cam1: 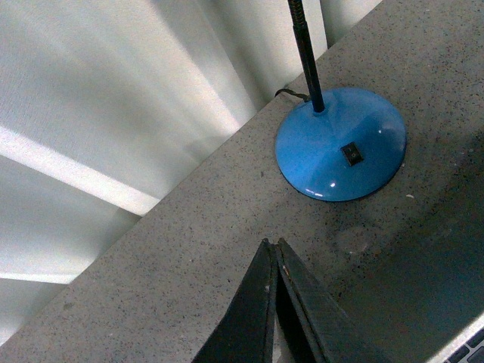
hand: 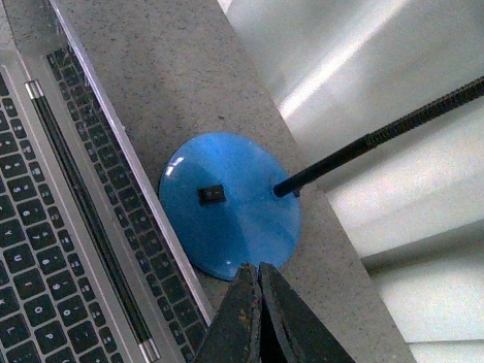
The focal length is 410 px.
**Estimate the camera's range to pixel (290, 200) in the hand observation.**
0.388 m

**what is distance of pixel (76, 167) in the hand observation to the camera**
0.318 m

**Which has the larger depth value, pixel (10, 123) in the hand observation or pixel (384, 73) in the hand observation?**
pixel (384, 73) in the hand observation

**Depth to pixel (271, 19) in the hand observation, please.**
0.466 m

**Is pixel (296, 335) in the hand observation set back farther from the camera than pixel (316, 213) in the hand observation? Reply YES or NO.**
NO

